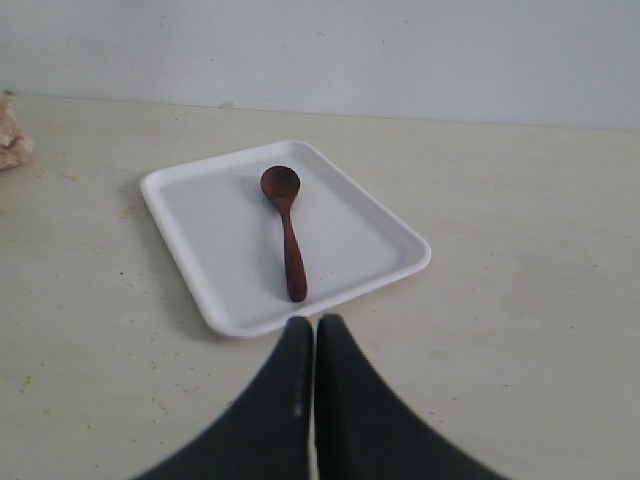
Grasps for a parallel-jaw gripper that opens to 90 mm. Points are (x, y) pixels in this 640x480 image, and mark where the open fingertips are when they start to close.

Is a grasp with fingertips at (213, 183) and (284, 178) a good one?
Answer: No

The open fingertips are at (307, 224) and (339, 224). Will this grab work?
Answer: No

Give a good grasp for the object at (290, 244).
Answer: [[270, 230], [303, 229]]

